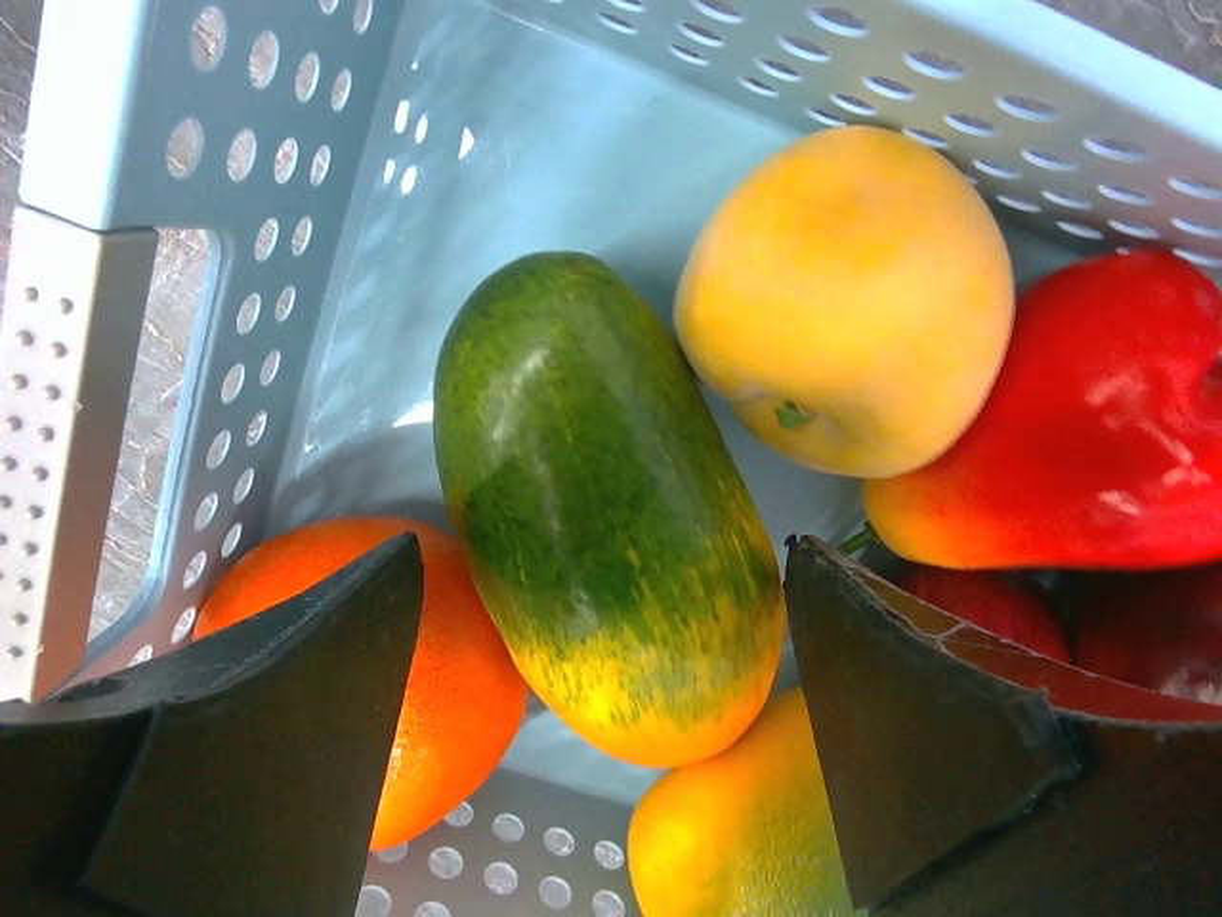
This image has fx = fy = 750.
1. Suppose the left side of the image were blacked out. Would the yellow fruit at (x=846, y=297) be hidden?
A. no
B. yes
A
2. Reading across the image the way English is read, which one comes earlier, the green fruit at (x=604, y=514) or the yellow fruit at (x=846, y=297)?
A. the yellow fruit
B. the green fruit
B
